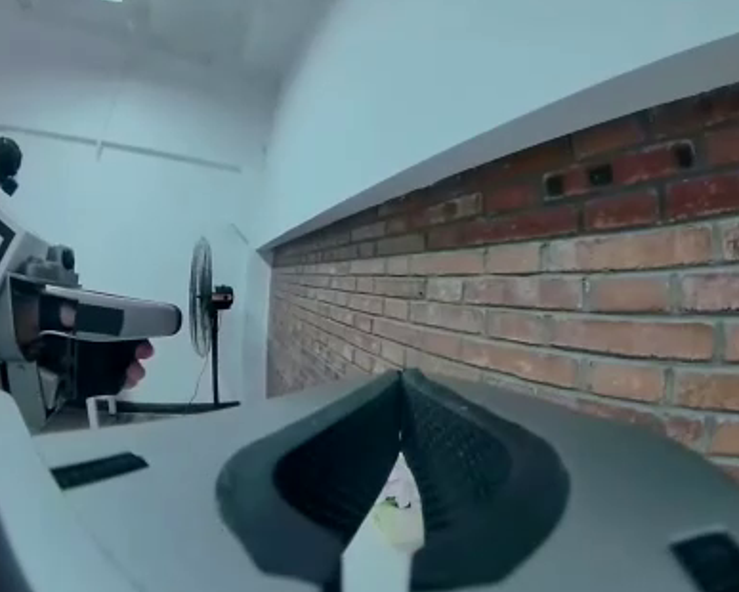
Q: please estimate depth for the spot at (669, 287)
I need it in cm. No need to be exact.
A: 25 cm
Q: distance the spot at (550, 359) and the spot at (669, 287)
I need it in cm. No need to be exact.
A: 20 cm
Q: Guess how far the spot at (550, 359) is from the lens. I need it in cm. No need to be exact.
A: 40 cm
Q: Does the spot at (184, 268) lie beyond 100 cm of the camera?
A: yes
Q: is the spot at (413, 214) behind the spot at (214, 41) depth-wise
A: no
Q: Which sits further from the lens, the spot at (193, 193) or the spot at (535, 84)?
A: the spot at (193, 193)
